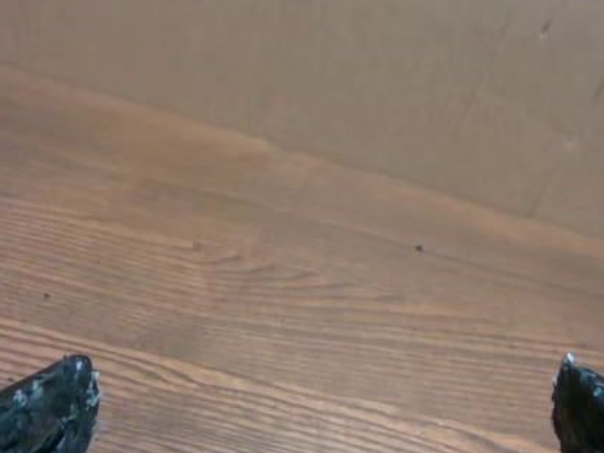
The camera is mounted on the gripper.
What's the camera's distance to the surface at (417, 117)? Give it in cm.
Maybe 58.4 centimetres.

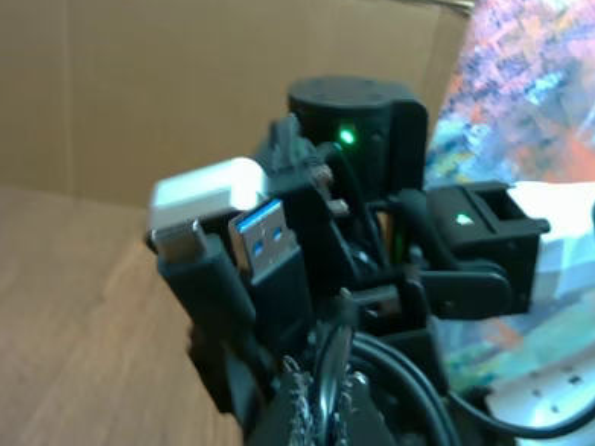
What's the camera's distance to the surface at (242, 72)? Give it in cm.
Maybe 76.9 centimetres.

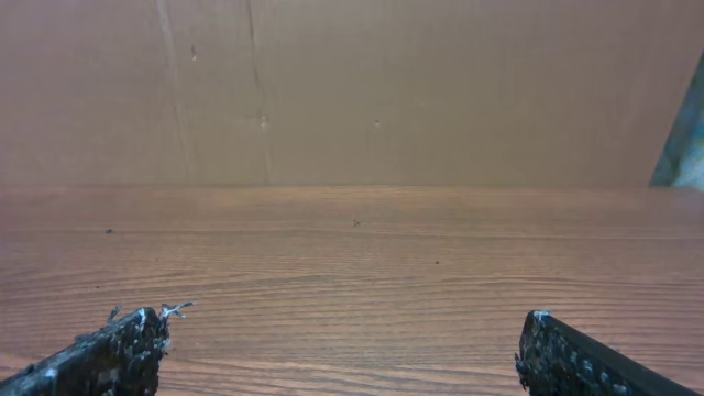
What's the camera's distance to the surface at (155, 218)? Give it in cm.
Maybe 54.0 centimetres.

